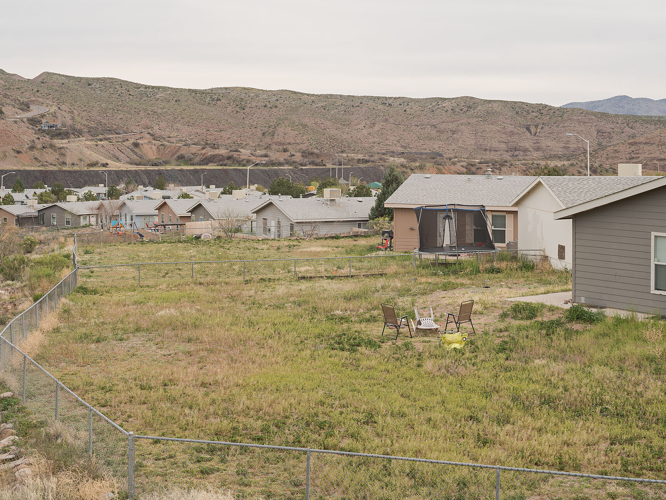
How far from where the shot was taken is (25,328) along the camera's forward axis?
2121 cm

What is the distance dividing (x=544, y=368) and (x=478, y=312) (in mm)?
7126

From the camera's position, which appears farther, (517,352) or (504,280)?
(504,280)

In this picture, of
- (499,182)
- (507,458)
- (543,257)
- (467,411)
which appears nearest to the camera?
(507,458)

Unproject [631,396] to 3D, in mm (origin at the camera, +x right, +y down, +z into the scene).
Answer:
(5528, 2704, 13985)

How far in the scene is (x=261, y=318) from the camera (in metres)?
24.2

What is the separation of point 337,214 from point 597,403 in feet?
167

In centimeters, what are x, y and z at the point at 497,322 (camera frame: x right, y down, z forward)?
(469, 207, 2167)

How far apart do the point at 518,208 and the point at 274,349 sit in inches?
876

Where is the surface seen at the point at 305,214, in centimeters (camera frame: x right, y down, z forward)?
(-218, -290, 6299)

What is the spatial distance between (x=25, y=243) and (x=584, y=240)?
42.8 m

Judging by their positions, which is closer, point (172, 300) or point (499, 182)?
point (172, 300)

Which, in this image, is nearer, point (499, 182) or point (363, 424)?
point (363, 424)

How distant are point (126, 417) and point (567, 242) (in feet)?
78.3

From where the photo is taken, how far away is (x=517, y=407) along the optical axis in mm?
13709

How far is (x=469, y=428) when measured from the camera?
12.6 m

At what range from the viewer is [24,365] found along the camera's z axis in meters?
16.4

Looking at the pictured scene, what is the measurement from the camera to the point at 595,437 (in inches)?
467

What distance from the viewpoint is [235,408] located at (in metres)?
14.5

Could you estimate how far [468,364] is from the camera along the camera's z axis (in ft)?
56.1

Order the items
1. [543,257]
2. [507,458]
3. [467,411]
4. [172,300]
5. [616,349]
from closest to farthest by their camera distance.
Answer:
[507,458] → [467,411] → [616,349] → [172,300] → [543,257]

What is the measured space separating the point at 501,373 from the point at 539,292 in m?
11.5

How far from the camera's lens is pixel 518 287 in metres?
29.0
